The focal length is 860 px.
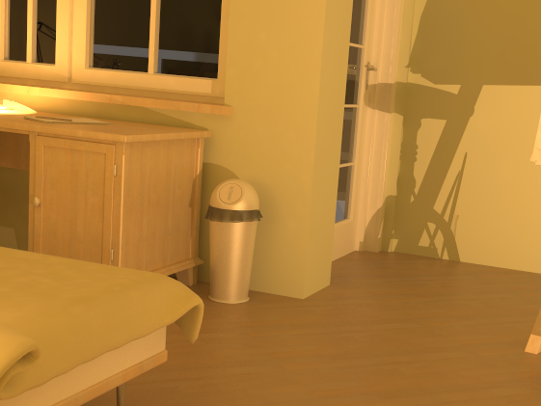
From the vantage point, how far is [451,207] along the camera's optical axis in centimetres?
498

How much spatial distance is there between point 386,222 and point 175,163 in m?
1.76

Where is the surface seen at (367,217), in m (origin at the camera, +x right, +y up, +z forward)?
(0.58, -0.09, 5.10)

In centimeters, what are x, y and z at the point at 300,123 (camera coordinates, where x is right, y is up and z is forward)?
(13, 35, 382)

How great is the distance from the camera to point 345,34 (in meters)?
3.98

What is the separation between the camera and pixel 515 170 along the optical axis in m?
4.80

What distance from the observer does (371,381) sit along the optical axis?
287cm

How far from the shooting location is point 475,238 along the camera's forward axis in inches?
195

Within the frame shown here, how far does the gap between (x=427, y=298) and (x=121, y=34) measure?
6.52 feet

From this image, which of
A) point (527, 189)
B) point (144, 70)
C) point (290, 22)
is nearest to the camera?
point (290, 22)

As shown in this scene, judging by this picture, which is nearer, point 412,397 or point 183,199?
point 412,397

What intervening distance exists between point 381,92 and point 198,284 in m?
1.70

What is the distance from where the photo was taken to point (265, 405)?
261 cm

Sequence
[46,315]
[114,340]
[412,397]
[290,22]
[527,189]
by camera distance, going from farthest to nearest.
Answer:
[527,189], [290,22], [412,397], [114,340], [46,315]

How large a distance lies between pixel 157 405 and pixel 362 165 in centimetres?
273

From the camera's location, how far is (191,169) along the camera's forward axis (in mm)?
3936

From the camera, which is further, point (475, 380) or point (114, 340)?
point (475, 380)

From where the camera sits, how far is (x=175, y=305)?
2.34m

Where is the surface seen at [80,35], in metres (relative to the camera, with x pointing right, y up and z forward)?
(-0.94, 0.83, 4.40)

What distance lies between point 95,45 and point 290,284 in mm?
1579

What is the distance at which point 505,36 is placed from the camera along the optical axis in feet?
15.6

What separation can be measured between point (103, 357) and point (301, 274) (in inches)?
71.2

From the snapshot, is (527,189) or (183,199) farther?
(527,189)
